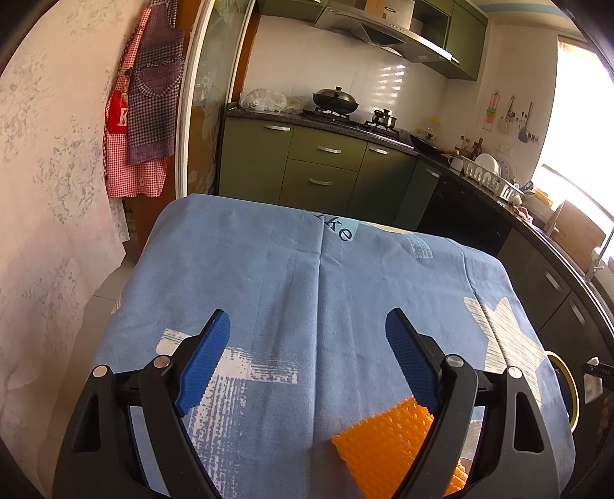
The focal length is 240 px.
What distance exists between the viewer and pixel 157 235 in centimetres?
25.9

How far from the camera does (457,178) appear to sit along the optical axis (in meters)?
1.066

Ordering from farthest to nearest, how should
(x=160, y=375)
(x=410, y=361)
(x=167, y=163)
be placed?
(x=167, y=163)
(x=410, y=361)
(x=160, y=375)

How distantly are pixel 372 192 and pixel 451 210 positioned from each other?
0.583 meters

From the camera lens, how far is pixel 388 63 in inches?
54.97

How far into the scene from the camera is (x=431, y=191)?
4.245 feet

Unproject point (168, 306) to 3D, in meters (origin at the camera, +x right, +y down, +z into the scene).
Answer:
(-0.127, 0.050, 0.192)

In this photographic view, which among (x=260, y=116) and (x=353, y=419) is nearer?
(x=353, y=419)

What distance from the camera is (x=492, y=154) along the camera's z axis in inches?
47.93

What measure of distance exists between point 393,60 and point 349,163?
1.131 metres

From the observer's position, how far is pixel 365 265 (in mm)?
306

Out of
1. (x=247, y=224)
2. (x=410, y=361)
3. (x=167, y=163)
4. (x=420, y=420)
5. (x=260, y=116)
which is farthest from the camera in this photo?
(x=260, y=116)

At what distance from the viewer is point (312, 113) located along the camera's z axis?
1487 mm

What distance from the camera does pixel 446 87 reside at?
1.497 m

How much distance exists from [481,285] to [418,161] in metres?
1.353

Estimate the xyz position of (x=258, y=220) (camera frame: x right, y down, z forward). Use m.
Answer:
(-0.063, -0.045, 0.314)

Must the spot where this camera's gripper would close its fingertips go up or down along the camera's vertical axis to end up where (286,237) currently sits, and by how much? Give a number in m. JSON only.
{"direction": "up", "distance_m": 0.055}

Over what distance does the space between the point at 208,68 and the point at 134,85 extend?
34.7 centimetres

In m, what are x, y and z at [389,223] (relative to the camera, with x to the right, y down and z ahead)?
(0.647, -0.228, 1.717)

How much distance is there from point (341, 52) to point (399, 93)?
60.4cm

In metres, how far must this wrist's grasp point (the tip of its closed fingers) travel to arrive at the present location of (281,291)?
0.113

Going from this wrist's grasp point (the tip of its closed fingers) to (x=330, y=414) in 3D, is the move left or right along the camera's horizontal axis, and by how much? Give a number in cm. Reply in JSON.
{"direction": "right", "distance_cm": 2.0}

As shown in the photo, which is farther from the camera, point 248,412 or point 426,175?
point 426,175

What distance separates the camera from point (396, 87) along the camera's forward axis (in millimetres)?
1528

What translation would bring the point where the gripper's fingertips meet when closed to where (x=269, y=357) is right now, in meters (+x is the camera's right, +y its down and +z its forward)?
(-0.029, 0.051, 0.050)

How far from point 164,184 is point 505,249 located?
1.466m

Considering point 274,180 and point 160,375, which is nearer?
point 160,375
